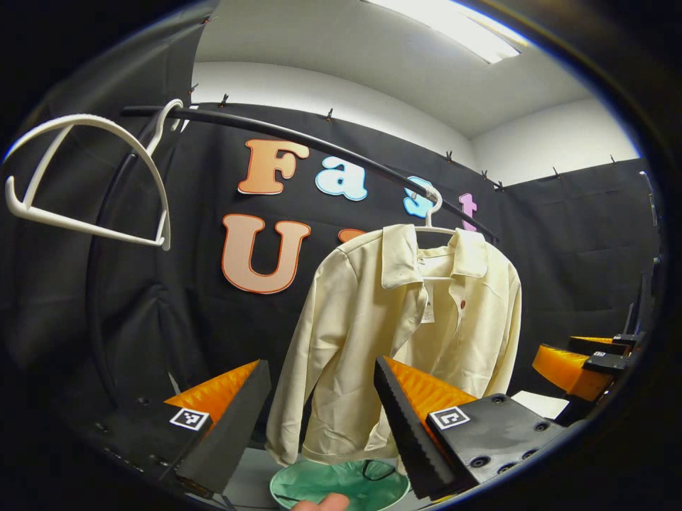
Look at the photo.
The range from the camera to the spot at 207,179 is 76.2 centimeters.
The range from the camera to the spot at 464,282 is 35.6 centimeters.
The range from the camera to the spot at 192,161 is 73.0 centimeters.
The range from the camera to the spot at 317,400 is 37.9 centimeters.
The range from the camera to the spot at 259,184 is 80.8 centimeters.
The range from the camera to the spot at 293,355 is 39.1 centimeters.
